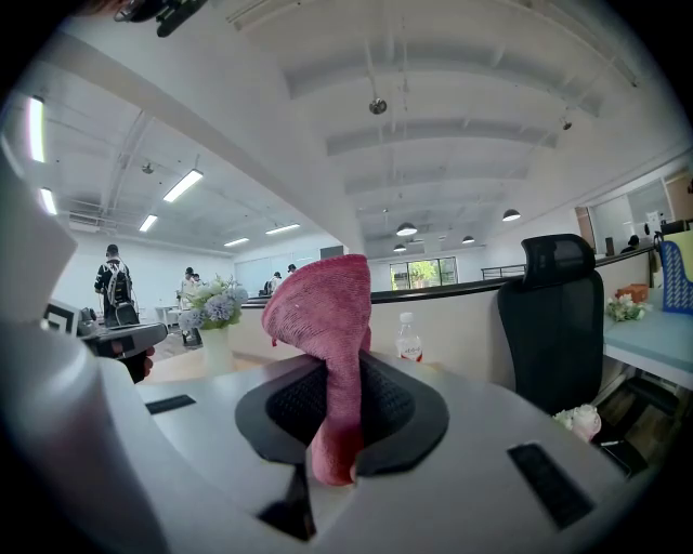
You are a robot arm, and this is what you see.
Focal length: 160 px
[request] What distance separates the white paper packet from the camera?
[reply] I can't answer that: there isn't a white paper packet in the photo.
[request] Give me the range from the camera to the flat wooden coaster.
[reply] I don't see a flat wooden coaster.
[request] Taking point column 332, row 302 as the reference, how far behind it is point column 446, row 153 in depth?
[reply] 2.52 m
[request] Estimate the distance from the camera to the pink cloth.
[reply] 0.10 m
